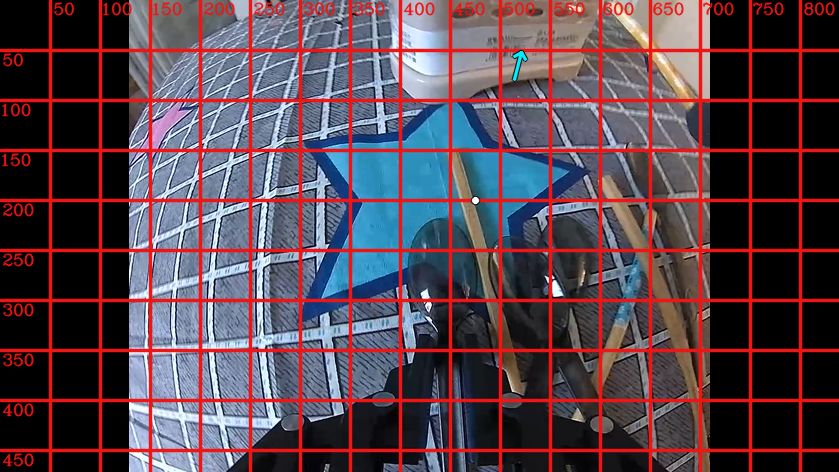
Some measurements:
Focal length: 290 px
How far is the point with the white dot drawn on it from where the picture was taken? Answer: Approx. 15.4 cm
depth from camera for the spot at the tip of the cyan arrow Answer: Approx. 16.7 cm
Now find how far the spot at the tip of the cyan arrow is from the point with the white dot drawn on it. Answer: Approx. 11.8 cm
